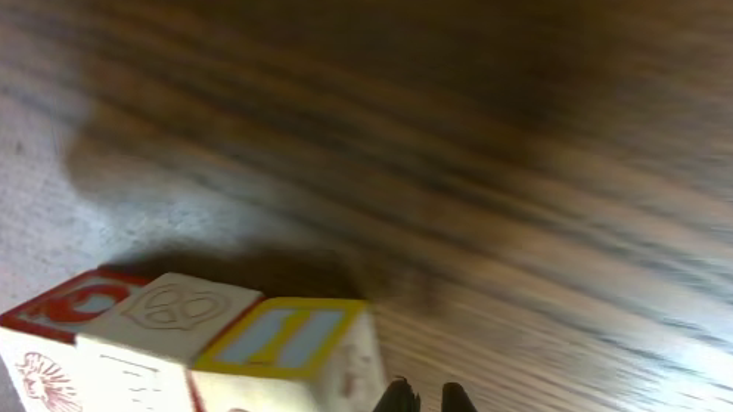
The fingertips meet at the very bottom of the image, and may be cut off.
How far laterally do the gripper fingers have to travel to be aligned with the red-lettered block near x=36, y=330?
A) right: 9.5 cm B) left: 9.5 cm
B) left: 9.5 cm

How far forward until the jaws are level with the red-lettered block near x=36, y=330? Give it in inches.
0.9 in

